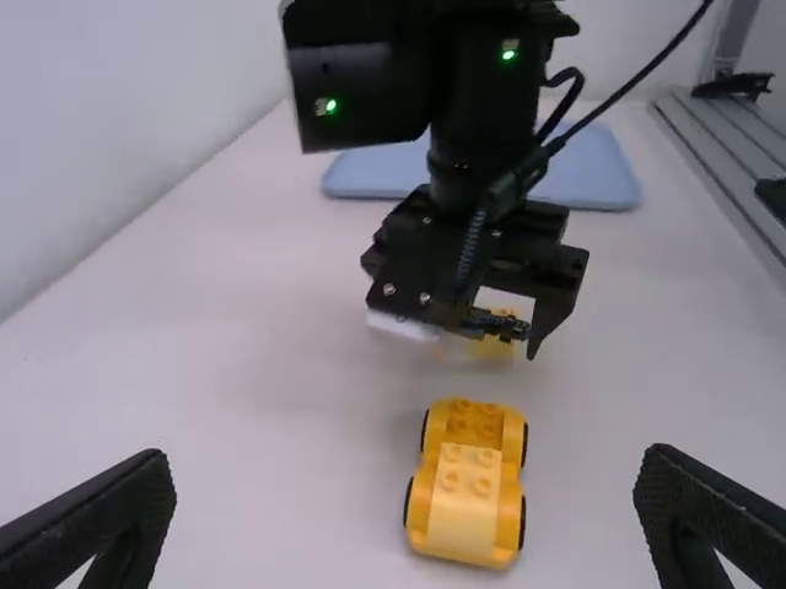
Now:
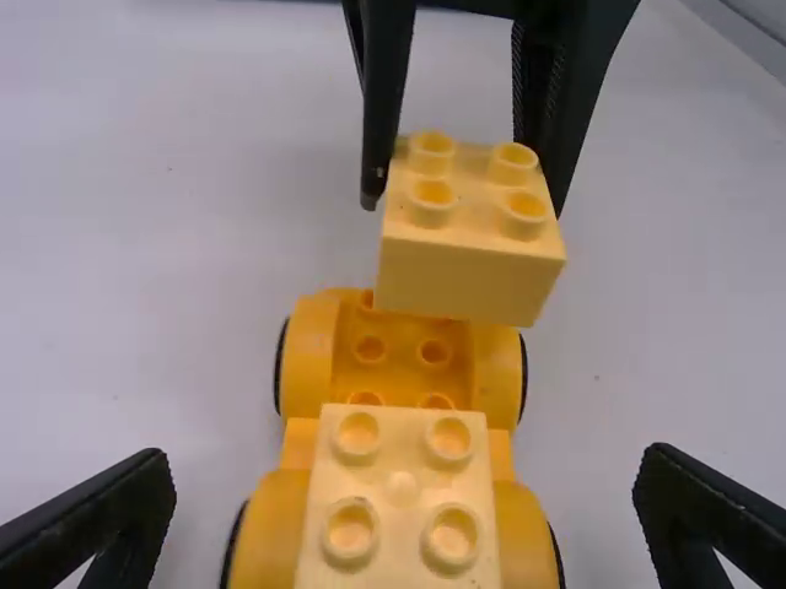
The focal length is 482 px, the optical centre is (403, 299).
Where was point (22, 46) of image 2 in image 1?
[280, 242]
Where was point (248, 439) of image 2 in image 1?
[406, 460]
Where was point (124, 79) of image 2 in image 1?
[333, 264]
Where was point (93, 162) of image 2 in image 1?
[325, 318]
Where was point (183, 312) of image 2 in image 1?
[375, 401]
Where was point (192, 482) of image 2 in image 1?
[383, 475]
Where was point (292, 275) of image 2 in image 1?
[425, 386]
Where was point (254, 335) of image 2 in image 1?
[407, 415]
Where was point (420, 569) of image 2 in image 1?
[471, 494]
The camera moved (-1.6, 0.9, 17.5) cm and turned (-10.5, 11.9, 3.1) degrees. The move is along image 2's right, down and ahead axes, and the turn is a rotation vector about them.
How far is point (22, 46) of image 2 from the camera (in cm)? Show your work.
In image 1: (280, 242)
Lens distortion: small
Corrected for the turn = (280, 242) rotated by (10.5, -11.9, -3.1) degrees = (152, 151)
Disparity in x = 152 - 22 = 130 px
Pixels from centre = 152 - 403 = -251 px
Depth = (focal length × move right - pixels from centre × move ahead) / disparity = (482 × (-1.6) - (-251) × 17.5) / 130 = (-771.2 - (-4392.5)) / 130 = 3621.3 / 130 = 27.9 cm
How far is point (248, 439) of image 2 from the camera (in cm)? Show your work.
In image 1: (406, 460)
Lens distortion: small
Corrected for the turn = (406, 460) rotated by (10.5, -11.9, -3.1) degrees = (313, 371)
Disparity in y = 371 - 439 = -68 px
Pixels from centre = 371 - 299 = 72 px
Depth = (focal length × move down - pixels from centre × move ahead) / disparity = (482 × 0.9 - 72 × 17.5) / (-68) = (433.8 - 1260) / (-68) = -826.2 / (-68) = 12.2 cm
